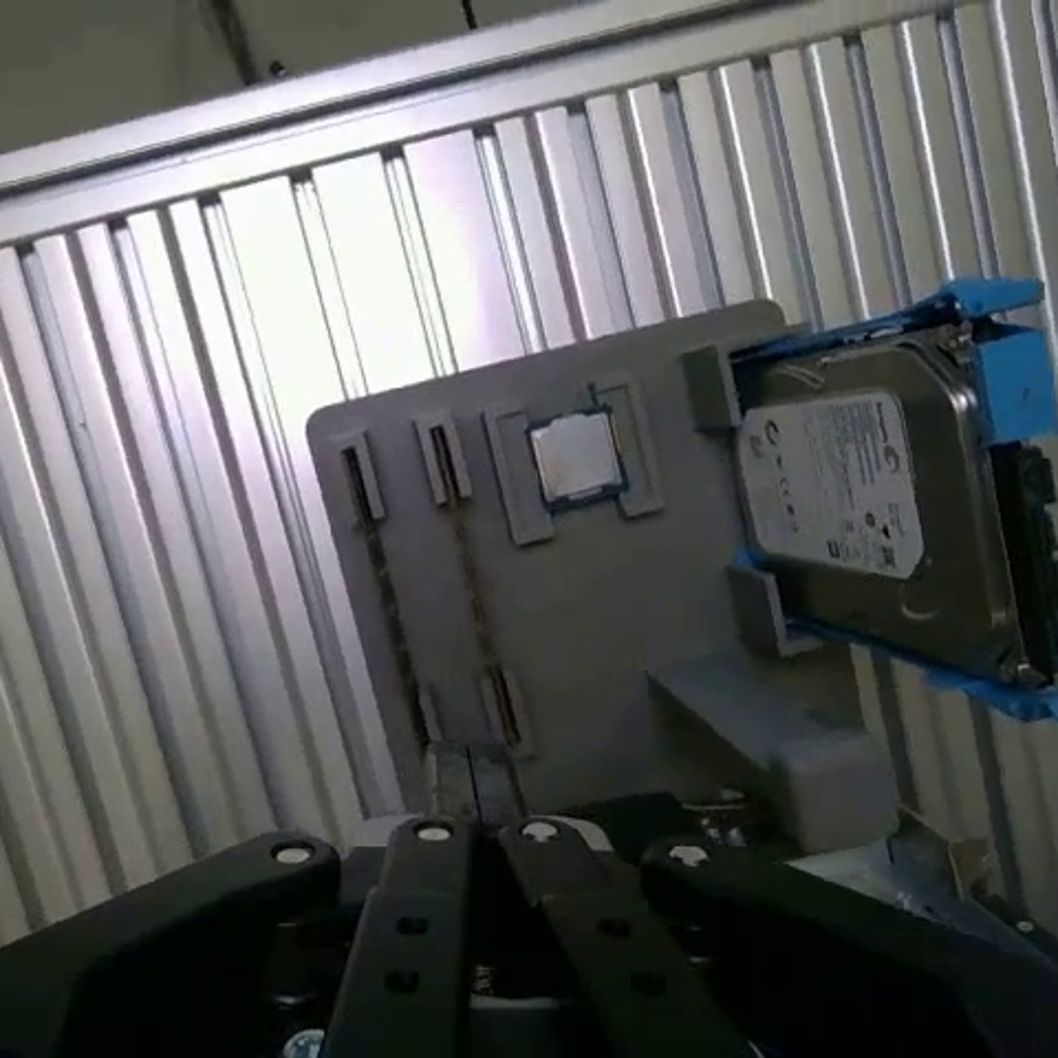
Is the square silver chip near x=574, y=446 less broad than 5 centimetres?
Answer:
Yes.
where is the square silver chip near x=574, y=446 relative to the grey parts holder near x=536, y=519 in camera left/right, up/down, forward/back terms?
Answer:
Right: 1.4 centimetres, then up: 2.9 centimetres, then back: 0.6 centimetres.
